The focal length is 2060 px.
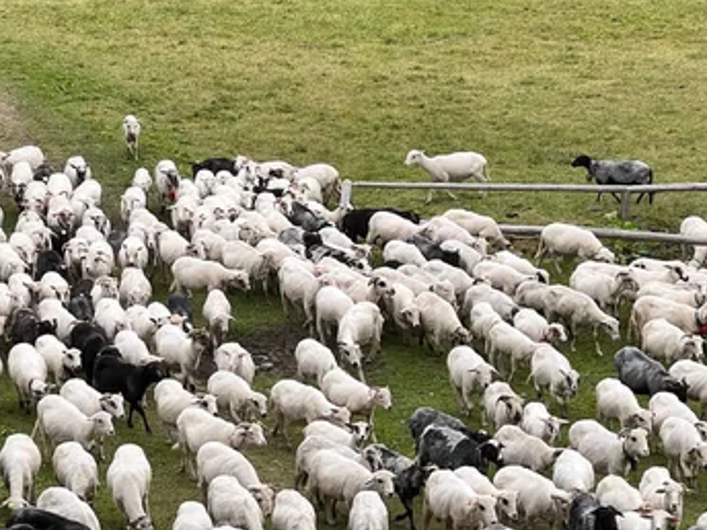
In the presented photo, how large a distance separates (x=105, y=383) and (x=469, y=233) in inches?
304

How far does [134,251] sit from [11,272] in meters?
1.78

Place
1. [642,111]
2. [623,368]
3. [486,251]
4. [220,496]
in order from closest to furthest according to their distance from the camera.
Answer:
[220,496] < [623,368] < [486,251] < [642,111]

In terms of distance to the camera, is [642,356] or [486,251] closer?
[642,356]

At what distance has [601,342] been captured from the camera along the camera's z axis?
2730 cm

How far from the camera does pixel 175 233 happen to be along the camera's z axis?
97.7ft

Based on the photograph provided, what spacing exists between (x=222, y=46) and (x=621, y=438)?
23.8m

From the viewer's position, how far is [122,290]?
27692 millimetres

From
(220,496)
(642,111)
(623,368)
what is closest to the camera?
(220,496)

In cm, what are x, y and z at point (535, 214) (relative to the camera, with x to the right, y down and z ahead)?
(292, -81, 3303)

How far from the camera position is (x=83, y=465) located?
847 inches

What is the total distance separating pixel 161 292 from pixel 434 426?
773 centimetres

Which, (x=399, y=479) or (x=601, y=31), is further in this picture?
(x=601, y=31)

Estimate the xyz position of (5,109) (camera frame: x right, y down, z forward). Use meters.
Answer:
(-6.57, -2.93, 38.72)

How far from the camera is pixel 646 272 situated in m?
27.9

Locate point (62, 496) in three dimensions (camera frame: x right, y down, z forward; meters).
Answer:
(-2.91, 2.31, 20.47)

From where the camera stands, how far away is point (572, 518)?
67.9 ft

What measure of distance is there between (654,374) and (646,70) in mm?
18706

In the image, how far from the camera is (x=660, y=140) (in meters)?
37.7

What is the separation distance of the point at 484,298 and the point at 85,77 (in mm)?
16719

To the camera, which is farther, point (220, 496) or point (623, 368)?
point (623, 368)

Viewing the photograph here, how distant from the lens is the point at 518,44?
44.8 m

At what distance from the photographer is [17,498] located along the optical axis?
21227 mm
